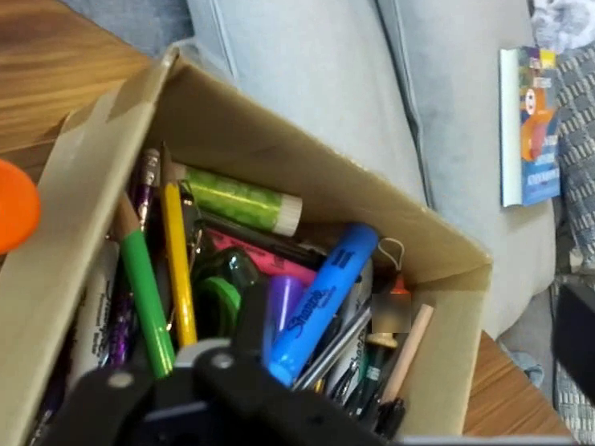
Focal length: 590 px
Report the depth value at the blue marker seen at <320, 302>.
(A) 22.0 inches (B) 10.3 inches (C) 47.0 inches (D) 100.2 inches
B
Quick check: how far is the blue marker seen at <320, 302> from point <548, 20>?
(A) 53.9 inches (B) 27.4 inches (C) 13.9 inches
A
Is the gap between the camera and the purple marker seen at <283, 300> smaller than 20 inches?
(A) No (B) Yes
B
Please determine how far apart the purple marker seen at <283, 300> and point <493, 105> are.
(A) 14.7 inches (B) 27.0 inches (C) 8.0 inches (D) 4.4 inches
B
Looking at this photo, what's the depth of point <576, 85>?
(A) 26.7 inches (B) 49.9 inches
B
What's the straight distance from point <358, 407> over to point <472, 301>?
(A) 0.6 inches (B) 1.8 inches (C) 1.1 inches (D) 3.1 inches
D
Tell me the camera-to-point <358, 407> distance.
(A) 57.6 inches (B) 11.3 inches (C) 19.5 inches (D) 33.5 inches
B
